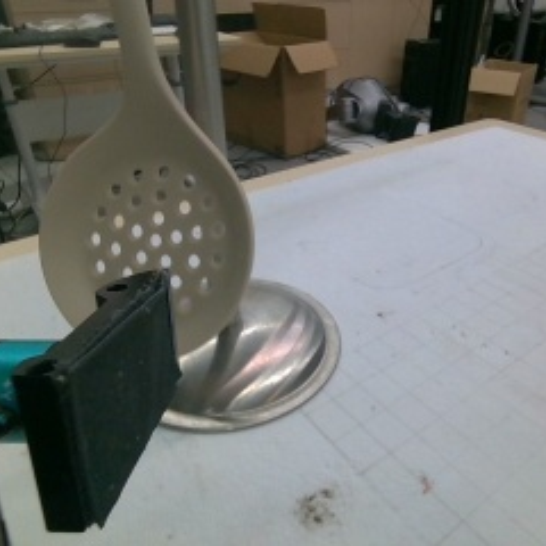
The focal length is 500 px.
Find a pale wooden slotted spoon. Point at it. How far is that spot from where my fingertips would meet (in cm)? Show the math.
Where the fingertips would meet: at (365, 305), depth ≈ 11.4 cm
Pale wooden slotted spoon: at (144, 208), depth ≈ 21.8 cm
Ahead = object depth - fingertip depth = 21.8 - 11.4 = 10.4 cm
Right of the fingertips ≈ -8.9 cm
Down from the fingertips ≈ -3.6 cm
Straight-line distance = √(ahead² + right² + down²) = √(10.4² + (-8.9)² + (-3.6)²) = 14.2 cm
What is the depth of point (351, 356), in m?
0.32
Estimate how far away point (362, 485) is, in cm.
24.2
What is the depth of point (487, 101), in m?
2.78
